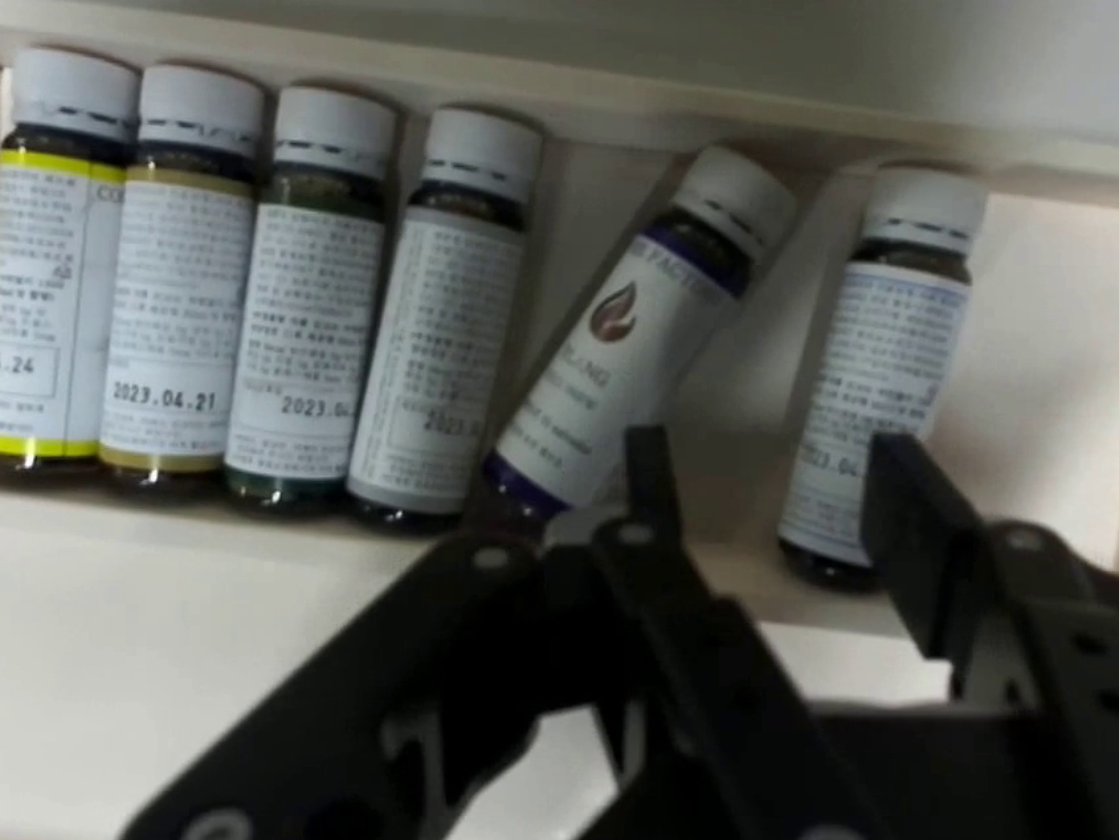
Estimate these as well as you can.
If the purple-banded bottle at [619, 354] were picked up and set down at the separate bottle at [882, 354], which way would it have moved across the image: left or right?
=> right
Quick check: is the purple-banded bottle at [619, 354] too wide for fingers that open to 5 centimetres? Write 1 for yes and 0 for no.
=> 0
